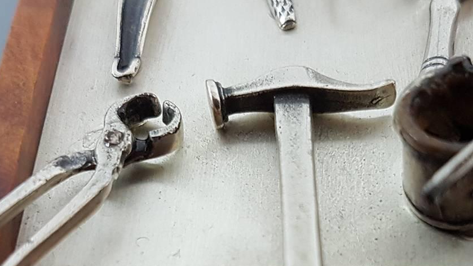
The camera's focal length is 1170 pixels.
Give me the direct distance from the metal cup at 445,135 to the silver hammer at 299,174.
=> 0.6 inches
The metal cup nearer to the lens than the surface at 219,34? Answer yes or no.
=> yes
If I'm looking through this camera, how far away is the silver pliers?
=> 4.7 inches
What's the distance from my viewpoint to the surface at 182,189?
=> 4.9 inches
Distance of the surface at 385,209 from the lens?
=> 4.8 inches
